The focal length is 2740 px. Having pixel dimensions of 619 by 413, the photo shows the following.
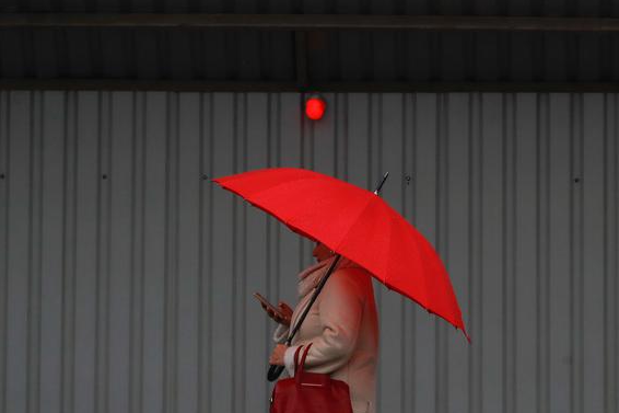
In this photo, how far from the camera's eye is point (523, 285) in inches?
737

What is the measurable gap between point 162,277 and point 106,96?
52.2 inches

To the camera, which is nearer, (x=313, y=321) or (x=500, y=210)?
(x=313, y=321)

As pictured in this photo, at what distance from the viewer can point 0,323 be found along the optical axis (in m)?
18.9

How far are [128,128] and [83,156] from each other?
36 centimetres

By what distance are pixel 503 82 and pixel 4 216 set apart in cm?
357

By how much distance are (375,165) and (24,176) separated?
8.00 ft

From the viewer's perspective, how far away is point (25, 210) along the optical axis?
19009 mm

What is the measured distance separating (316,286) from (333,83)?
629 cm

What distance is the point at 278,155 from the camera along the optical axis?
18.9 meters

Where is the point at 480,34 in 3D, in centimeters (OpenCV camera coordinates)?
(116, -117, 1865)

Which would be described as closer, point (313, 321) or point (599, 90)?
point (313, 321)

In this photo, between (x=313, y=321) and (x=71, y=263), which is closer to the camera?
(x=313, y=321)

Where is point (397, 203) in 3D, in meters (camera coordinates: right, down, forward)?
(0.61, -0.02, 18.86)

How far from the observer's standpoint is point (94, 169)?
747 inches

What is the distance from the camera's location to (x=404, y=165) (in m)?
18.8

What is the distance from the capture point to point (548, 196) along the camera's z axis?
18.9m

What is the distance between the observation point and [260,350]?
18.8 metres

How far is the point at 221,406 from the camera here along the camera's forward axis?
18.8 m

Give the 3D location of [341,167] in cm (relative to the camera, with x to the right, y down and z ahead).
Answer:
(22, -27, 1889)

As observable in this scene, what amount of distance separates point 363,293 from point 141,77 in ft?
22.1
